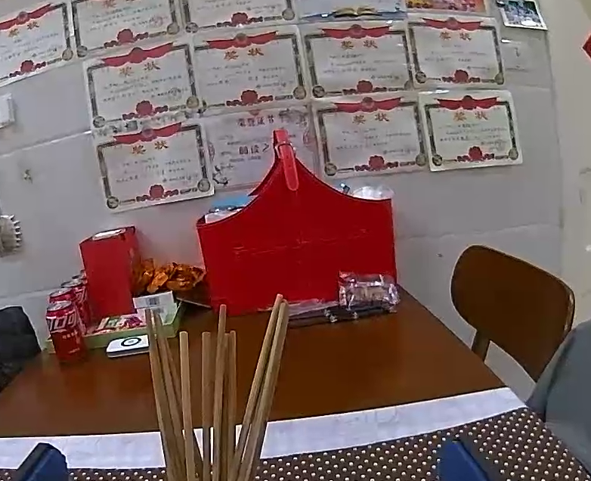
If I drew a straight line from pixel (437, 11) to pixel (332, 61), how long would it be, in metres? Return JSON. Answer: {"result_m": 0.329}
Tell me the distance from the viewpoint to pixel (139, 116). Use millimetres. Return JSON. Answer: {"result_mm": 1081}
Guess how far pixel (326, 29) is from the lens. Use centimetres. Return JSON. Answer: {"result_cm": 108.3}
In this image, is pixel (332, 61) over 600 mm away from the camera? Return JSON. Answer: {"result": true}
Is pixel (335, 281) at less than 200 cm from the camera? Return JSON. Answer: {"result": true}
